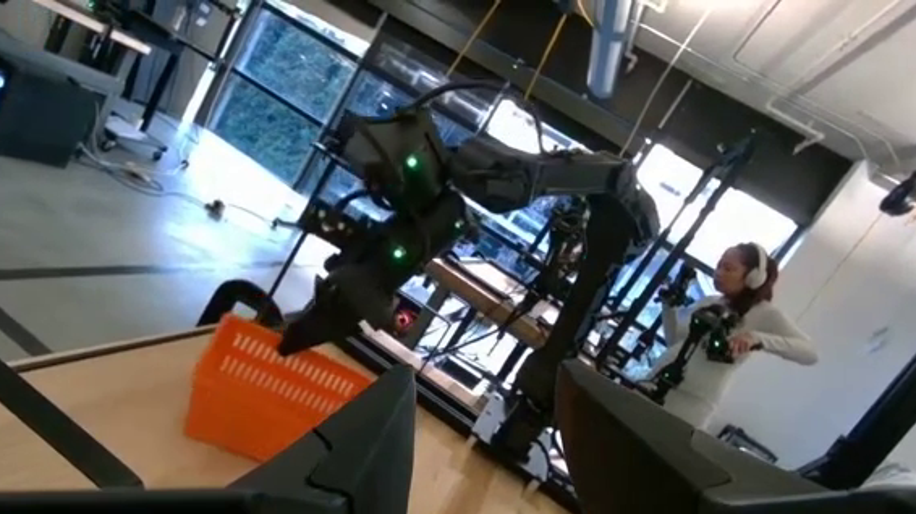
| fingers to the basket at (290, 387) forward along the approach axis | 310 mm |
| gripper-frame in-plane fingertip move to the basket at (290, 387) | 141 mm left and 178 mm down |
